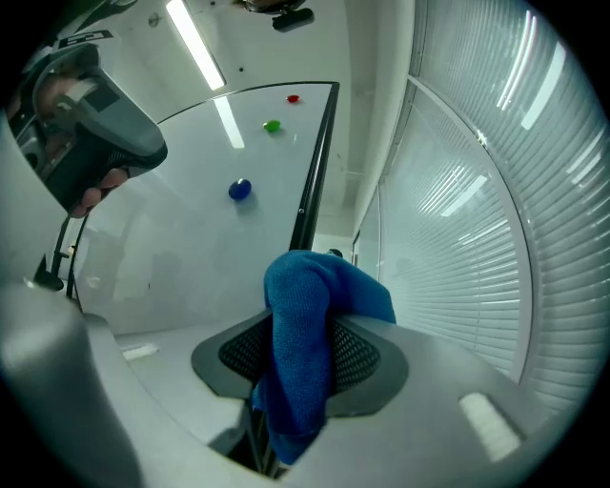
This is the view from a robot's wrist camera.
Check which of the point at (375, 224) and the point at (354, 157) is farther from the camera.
point at (354, 157)
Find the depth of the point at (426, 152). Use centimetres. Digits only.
48.3
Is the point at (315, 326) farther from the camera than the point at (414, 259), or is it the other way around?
point at (414, 259)
